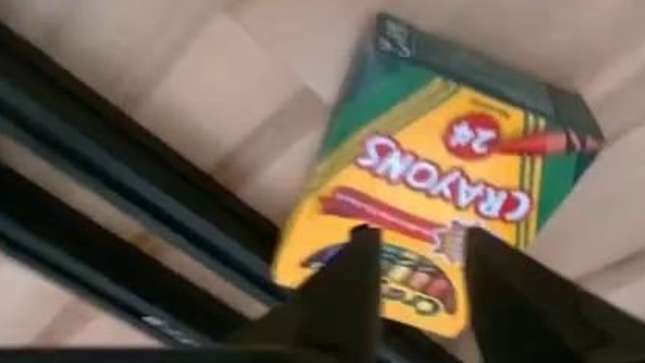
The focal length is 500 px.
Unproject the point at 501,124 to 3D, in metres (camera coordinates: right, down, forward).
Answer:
(0.049, -0.016, 0.131)

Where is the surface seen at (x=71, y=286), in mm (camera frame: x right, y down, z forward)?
(-96, 41, 206)

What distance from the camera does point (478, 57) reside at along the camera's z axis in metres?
0.144

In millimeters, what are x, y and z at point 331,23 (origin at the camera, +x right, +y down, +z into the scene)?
(3, -48, 151)

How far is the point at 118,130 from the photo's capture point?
176 mm

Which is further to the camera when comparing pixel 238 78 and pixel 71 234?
pixel 71 234

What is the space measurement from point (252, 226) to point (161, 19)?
7.9cm

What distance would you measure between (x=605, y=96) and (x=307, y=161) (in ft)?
0.337

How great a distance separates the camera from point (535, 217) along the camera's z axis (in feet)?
0.478

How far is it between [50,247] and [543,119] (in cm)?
17.8

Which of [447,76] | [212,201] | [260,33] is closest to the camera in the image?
[447,76]

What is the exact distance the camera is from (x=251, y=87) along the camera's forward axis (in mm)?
168

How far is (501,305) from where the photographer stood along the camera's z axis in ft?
0.257

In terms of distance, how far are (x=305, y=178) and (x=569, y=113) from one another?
0.308 feet

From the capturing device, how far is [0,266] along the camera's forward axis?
9.43 inches

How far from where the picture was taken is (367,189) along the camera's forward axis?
0.150 metres

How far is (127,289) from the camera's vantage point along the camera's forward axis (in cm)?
20.6

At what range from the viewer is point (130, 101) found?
17.8cm

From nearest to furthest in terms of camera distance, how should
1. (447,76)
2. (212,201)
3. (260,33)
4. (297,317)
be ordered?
(297,317) → (447,76) → (260,33) → (212,201)

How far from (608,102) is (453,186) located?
0.060 metres

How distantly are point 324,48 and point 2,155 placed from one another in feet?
0.416

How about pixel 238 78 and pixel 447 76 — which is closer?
pixel 447 76
